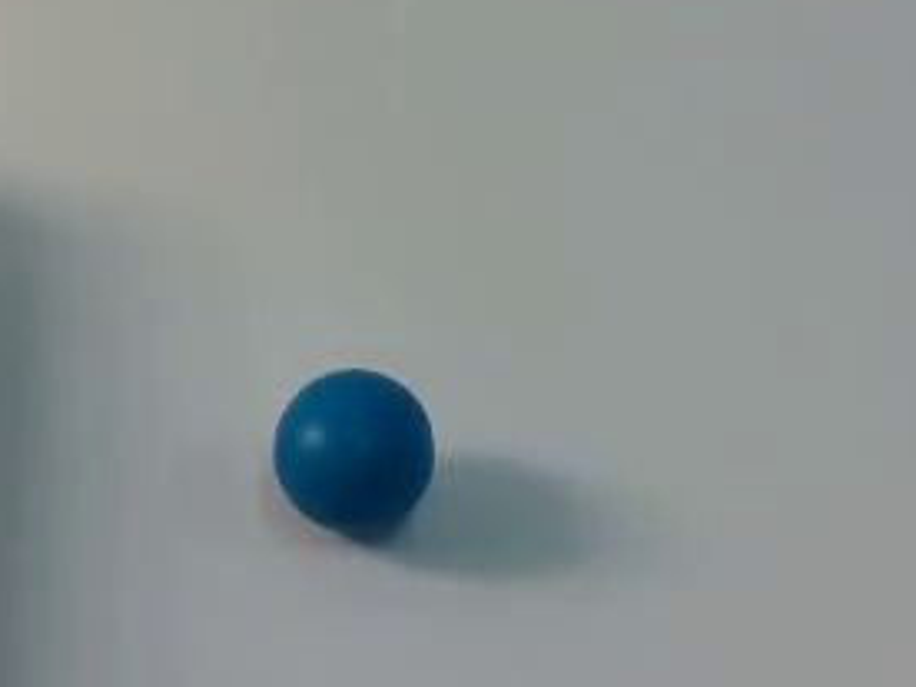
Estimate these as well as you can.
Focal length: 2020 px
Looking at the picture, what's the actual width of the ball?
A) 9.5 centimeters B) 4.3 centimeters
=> B) 4.3 centimeters
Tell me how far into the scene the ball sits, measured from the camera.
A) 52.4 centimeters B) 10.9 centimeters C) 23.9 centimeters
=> A) 52.4 centimeters
